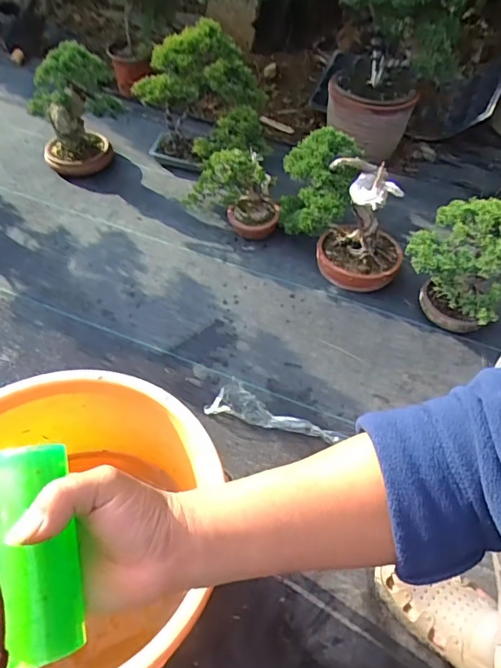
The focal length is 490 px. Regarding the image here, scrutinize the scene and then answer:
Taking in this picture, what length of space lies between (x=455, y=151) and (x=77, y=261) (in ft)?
3.355

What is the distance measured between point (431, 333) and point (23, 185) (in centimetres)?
98.5

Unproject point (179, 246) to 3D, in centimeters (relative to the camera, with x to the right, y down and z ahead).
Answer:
(-15.5, -19.1, 107.0)

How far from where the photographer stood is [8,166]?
47.74 inches

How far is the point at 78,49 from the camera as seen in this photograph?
3.474ft

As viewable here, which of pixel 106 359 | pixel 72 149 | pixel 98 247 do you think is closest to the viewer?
pixel 106 359

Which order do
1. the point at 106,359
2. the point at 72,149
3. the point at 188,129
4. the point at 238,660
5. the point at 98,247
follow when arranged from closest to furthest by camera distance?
the point at 238,660 → the point at 106,359 → the point at 98,247 → the point at 72,149 → the point at 188,129

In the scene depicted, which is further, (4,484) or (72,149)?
(72,149)

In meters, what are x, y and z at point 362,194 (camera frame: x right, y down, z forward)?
(0.205, -0.257, 0.898)

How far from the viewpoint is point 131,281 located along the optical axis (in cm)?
100.1

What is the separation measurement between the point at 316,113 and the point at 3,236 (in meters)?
1.018

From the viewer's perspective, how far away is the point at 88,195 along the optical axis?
1.181 m

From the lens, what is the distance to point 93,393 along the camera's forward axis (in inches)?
22.24

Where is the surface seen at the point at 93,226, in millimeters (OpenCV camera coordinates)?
(-355, -243, 1098)

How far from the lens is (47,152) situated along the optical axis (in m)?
1.213

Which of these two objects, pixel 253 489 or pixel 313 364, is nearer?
pixel 253 489

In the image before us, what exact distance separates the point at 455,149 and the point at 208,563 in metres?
1.326

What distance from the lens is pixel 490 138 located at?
4.169 ft

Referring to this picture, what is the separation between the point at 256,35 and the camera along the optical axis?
1.893 metres

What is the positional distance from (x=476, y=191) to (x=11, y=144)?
120.9 centimetres

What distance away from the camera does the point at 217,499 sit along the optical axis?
1.108 feet

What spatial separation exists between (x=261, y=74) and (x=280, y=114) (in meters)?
0.287

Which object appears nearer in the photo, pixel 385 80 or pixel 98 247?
pixel 98 247
